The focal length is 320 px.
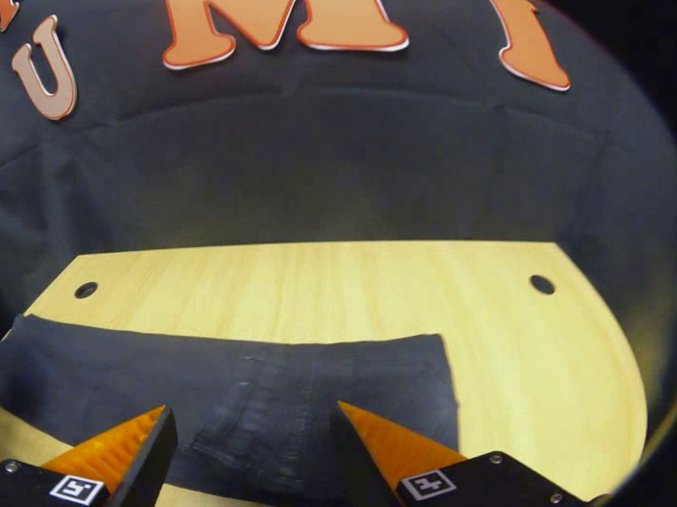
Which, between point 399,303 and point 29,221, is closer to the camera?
point 399,303

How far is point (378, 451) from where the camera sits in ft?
0.316

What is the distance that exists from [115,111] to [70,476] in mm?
630

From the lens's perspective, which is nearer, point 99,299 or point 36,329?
point 36,329

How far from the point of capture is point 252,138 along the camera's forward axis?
18.20 inches

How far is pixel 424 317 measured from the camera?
1.298 feet

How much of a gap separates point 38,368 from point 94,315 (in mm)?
161

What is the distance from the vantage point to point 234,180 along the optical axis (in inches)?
20.12

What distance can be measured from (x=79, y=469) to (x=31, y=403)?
35.2 cm

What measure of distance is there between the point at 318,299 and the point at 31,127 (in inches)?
31.06

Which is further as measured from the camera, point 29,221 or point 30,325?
point 29,221

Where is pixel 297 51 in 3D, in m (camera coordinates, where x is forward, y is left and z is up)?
(0.369, 0.030, 0.344)

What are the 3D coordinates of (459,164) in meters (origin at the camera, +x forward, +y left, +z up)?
(0.481, -0.216, 0.171)

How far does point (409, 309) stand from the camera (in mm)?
411

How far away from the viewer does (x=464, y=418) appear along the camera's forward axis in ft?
0.866

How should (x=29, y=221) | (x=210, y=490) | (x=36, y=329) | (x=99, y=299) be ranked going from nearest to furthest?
(x=210, y=490), (x=36, y=329), (x=99, y=299), (x=29, y=221)

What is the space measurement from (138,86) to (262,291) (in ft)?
1.542

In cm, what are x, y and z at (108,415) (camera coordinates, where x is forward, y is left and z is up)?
(21.7, 23.4, -19.8)

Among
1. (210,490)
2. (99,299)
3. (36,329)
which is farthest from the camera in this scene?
(99,299)

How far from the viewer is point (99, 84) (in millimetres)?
367

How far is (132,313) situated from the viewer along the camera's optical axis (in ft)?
1.325

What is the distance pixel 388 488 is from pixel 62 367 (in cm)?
43.7

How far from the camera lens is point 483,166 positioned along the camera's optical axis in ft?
1.574
